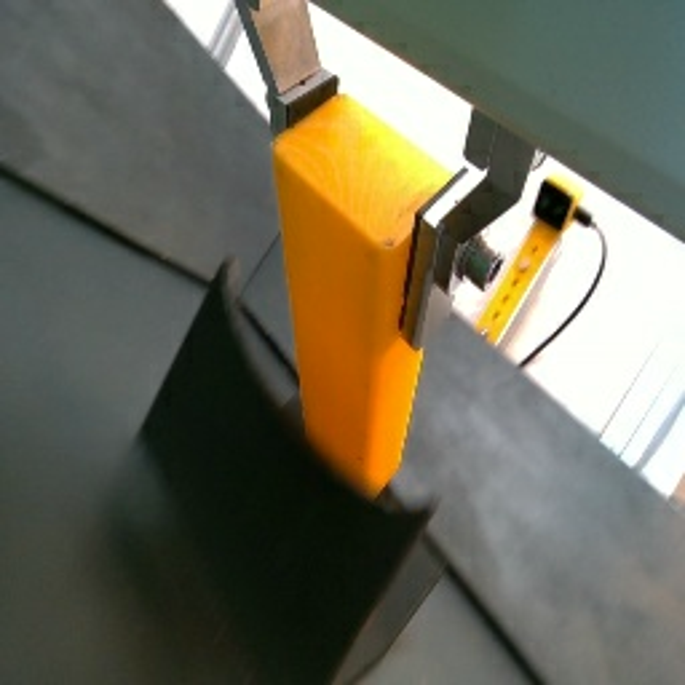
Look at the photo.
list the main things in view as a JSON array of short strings ["orange block", "metal gripper jaws", "black curved fixture", "dark mat", "yellow bar with holes", "black cable"]
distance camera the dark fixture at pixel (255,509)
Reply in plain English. Roughly 15.8 centimeters.
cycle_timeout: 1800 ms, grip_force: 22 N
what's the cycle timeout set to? 1800 ms
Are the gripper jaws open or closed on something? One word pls closed
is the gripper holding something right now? Yes, it is.
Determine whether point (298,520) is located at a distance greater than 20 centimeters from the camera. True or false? false
